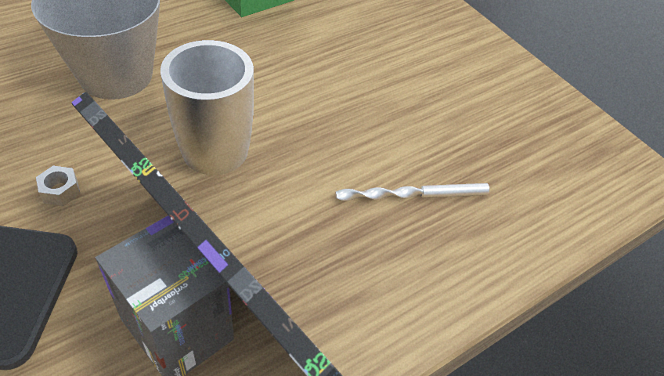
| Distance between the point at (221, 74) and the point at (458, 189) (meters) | 0.154 |
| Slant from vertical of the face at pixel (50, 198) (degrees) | 0 |
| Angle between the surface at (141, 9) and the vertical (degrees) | 13 |
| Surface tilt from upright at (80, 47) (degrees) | 12 |
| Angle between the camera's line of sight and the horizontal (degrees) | 50 |
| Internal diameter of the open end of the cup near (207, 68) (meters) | 0.040 |
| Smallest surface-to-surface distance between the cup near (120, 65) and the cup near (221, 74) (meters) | 0.036 |
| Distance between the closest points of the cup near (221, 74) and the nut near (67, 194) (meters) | 0.058 |
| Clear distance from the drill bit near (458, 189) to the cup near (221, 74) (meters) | 0.058 |
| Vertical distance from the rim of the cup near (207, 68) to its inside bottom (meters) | 0.062 |
